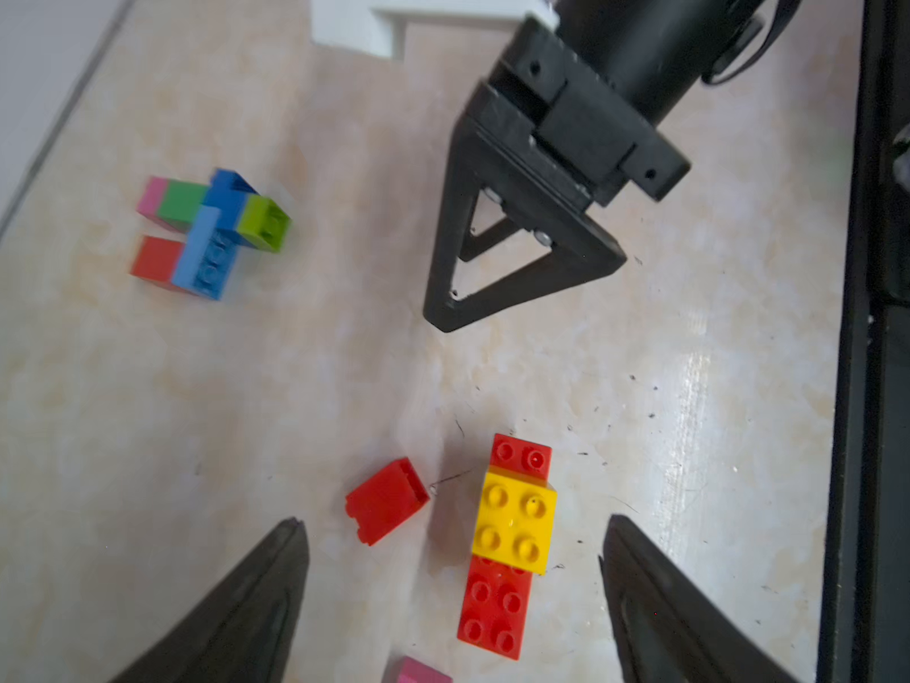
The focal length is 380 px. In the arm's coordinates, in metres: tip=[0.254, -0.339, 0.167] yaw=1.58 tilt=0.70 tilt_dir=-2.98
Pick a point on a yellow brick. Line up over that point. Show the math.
Yellow brick: at (514, 525)
Where the gripper would land: (481, 465)
Offset right in the image: about 0.018 m
Offset up in the image: about -0.013 m
Image right, in the arm's axes = (cos(yaw), sin(yaw)) = (cos(1.58), sin(1.58)) = (-0.009, 1.000)
Image up, in the arm's axes = (-sin(yaw), cos(yaw)) = (-1.000, -0.009)
Move = offset right * image right + offset up * image up = 0.018 * (-0.009, 1.000) + (-0.013) * (-1.000, -0.009) = (0.013, 0.018) m
New position = tip + move = (0.254, -0.339) + (0.013, 0.018) = (0.267, -0.321) m
Length of the move = sqrt(0.013^2 + 0.018^2) = 0.022 m
Lined up before moving (within 0.02 m)? 0.022 >= 0.02, so no
